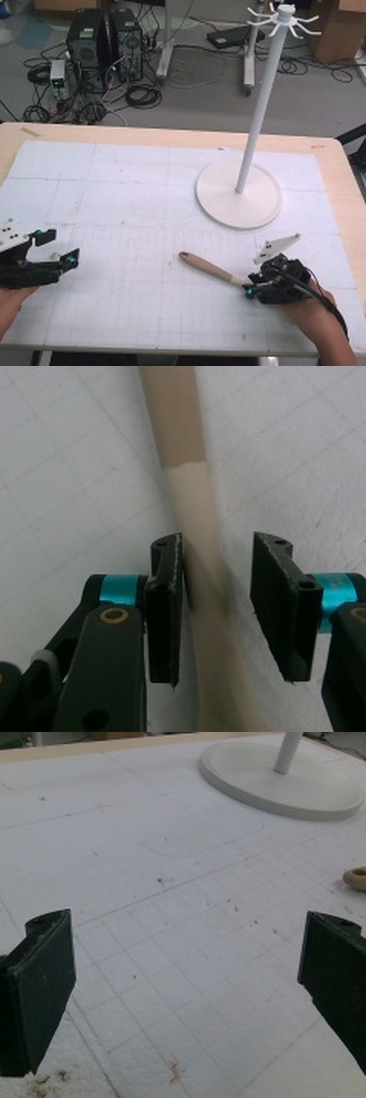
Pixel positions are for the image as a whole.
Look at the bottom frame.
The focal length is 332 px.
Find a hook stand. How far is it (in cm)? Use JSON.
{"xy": [281, 781], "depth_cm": 39.8}
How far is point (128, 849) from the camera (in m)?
0.273
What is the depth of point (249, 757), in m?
0.446
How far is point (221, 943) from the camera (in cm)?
21.2
